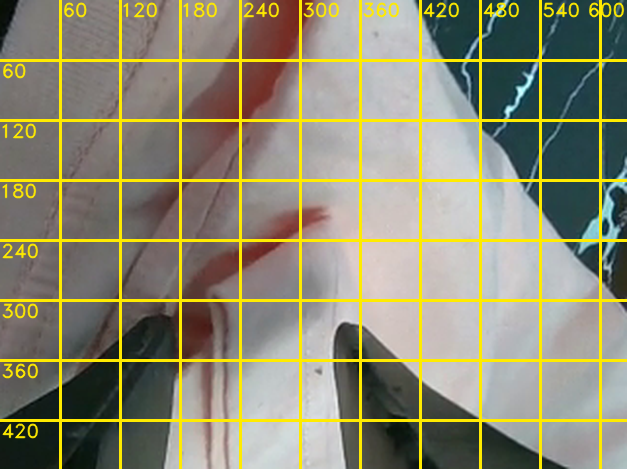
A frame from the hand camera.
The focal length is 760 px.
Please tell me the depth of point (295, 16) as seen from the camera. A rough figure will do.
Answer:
About 13 cm.
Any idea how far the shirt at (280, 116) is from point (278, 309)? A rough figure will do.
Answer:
Somewhere around 4 cm.
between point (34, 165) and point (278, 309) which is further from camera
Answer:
Point (278, 309) is the more distant one.
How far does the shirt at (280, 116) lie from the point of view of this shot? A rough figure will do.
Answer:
Around 13 cm.
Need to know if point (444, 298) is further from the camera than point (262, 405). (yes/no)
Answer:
Yes
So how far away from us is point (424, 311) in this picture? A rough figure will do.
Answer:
The camera is 19 cm from point (424, 311).
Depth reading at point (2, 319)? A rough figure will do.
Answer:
The camera is 13 cm from point (2, 319).
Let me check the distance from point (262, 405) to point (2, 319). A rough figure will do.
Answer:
6 cm or so.
